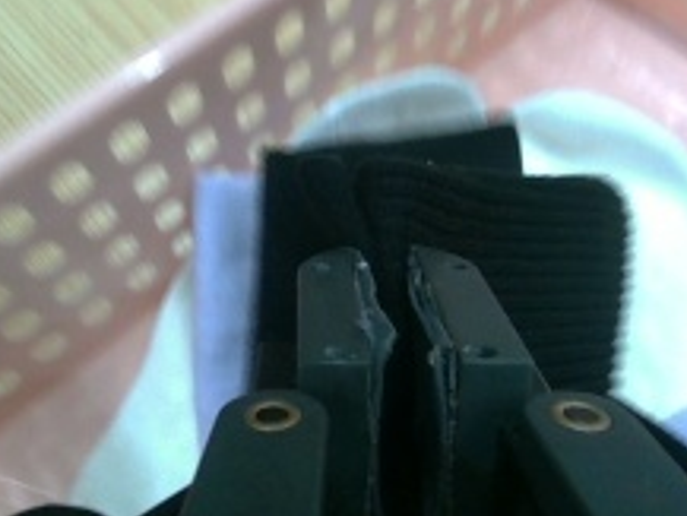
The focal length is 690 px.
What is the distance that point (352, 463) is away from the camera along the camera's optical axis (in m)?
0.08

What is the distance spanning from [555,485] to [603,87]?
0.20m

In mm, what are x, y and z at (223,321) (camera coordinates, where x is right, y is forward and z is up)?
(-31, 174, -16)

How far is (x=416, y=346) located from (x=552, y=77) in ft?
0.57

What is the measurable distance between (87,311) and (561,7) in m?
0.19

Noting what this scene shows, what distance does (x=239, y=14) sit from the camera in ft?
0.48

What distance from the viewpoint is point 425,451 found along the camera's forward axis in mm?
83

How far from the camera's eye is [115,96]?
138 millimetres

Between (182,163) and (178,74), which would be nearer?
(178,74)

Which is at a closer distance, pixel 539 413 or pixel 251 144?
pixel 539 413

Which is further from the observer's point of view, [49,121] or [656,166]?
[656,166]

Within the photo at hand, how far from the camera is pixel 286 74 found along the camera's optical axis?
0.17 metres

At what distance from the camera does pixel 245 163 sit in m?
0.18

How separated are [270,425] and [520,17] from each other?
0.661 feet

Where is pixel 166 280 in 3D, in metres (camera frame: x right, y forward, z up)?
(-0.051, 0.194, -0.006)

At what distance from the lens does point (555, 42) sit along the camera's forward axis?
0.24 metres

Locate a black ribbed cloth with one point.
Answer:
(539, 242)

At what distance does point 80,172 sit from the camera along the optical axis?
0.474ft
